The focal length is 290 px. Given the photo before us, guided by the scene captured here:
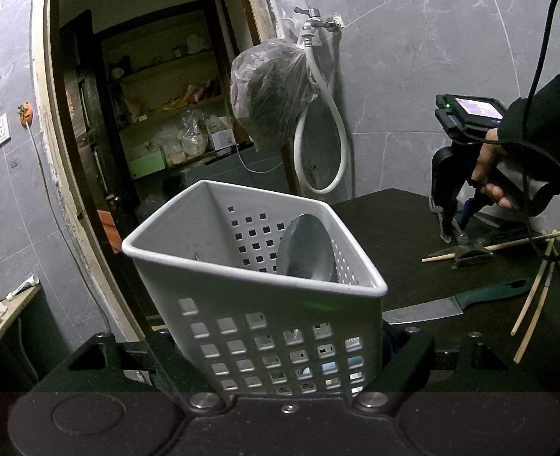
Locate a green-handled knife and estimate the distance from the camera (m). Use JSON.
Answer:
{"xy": [458, 302], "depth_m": 0.250}

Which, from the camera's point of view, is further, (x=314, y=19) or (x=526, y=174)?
(x=314, y=19)

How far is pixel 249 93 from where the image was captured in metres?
0.625

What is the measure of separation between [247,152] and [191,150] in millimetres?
944

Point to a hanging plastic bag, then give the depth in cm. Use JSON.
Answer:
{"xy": [270, 95], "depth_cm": 63.3}

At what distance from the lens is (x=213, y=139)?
1939 mm

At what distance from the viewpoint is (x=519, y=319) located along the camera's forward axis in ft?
0.636

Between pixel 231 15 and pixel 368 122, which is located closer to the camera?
pixel 368 122

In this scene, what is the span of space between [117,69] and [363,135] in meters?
1.879

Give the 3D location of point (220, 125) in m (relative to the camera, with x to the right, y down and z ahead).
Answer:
(-0.424, -0.726, 1.924)

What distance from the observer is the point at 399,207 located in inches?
21.37

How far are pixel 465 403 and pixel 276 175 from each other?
1.160 metres

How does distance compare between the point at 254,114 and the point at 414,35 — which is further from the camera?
the point at 254,114

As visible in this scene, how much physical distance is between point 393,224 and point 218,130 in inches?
68.22

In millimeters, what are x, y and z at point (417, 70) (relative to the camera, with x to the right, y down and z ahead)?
(268, -320, 463)

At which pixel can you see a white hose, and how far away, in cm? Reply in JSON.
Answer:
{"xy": [343, 142], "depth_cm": 77.7}

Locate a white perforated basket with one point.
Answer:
(247, 313)

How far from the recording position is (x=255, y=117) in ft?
2.225

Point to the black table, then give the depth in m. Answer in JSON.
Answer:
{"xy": [401, 233], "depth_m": 0.437}

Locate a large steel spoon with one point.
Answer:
(305, 247)

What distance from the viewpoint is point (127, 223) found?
1.475 meters

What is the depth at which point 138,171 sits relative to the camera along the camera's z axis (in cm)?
175.6

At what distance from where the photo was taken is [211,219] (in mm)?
181
